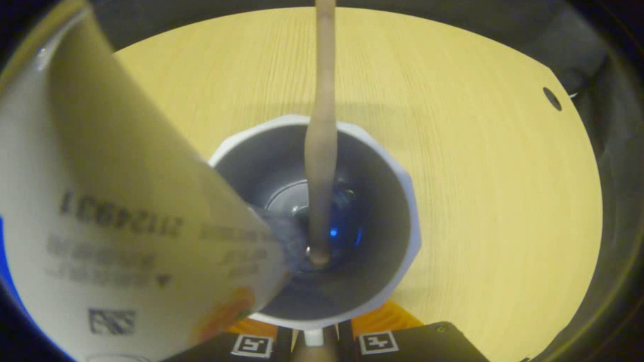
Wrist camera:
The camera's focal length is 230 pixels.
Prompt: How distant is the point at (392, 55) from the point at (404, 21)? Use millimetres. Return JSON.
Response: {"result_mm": 127}

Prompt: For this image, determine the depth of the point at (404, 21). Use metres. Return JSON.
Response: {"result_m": 0.251}

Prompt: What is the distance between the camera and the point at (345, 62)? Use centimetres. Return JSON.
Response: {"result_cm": 21.7}

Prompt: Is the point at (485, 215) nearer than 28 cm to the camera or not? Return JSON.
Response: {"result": true}

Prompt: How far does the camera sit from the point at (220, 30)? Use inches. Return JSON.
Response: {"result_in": 9.4}

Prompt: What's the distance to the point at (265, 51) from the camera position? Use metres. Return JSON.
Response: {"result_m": 0.223}

